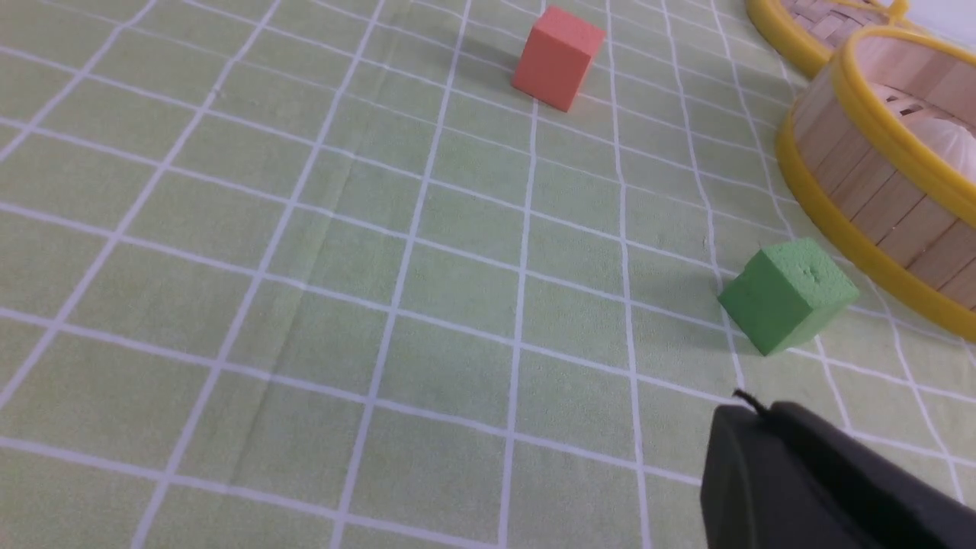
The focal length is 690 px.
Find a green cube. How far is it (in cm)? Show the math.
Position in the image: (791, 290)
Endpoints: (743, 331), (829, 257)
Apparent size = √((829 − 743)² + (331 − 257)²) = 113 px
True size ≈ 4.9 cm
Depth = focal length × true size / apparent size = 690 × 4.9 / 113 = 29.9 cm
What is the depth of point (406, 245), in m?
0.277
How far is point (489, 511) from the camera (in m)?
0.212
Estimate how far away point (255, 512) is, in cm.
19.0
